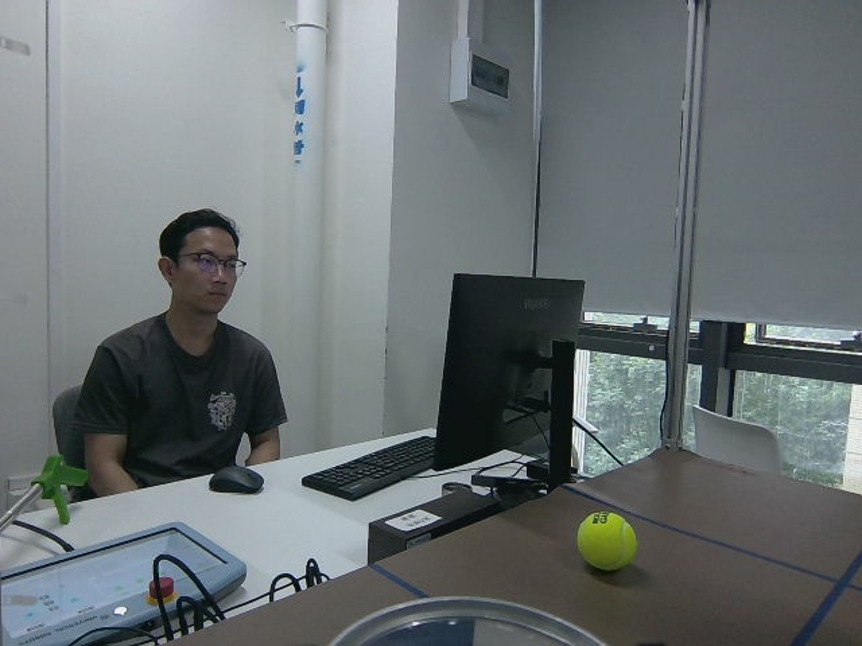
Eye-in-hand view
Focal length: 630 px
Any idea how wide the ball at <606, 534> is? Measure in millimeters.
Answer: ~69 mm.
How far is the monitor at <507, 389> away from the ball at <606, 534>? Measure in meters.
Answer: ~0.400 m.
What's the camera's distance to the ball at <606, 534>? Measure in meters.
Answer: ~0.736 m.
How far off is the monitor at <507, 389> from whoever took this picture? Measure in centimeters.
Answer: ~110.5 cm.
